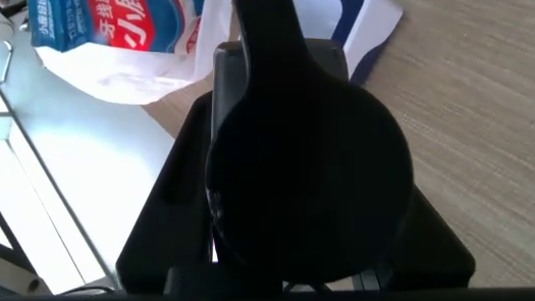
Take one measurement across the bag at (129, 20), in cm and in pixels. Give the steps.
True size ≈ 16.1 cm
Edges: (31, 20), (230, 20)
Size in the image = 230 − 31 = 199 px
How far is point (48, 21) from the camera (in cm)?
26.5
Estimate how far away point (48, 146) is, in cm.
226.8
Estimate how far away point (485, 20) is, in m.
0.218
